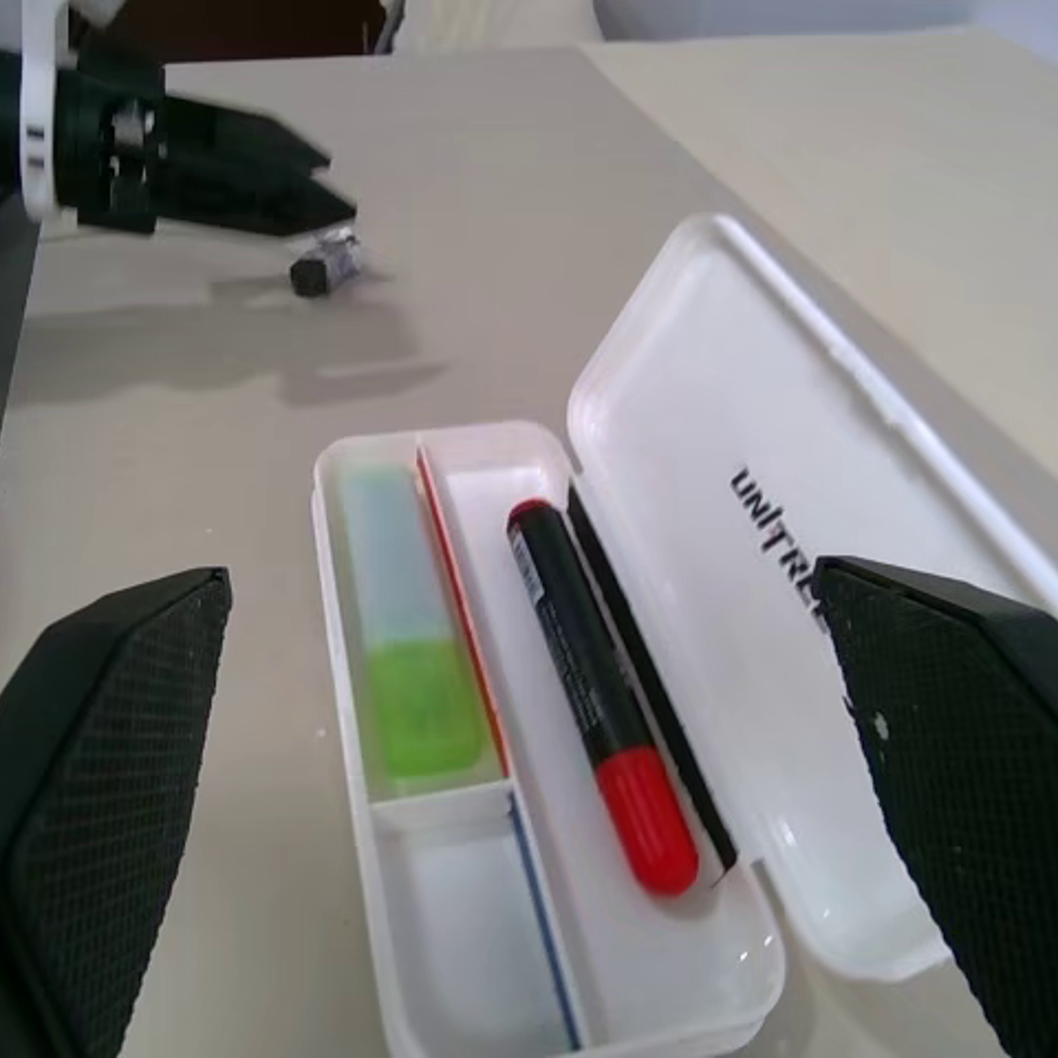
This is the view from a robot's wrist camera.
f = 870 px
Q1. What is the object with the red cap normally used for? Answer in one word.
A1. Writing

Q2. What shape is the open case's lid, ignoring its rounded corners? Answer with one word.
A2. Rectangular

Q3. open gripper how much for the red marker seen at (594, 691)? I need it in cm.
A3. 1.6

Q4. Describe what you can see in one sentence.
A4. An open white pencil case holding a red and black marker and a green and pale blue item sits on a table between my gripper's black fingers, with another dark gripper near a small black and silver object behind it.

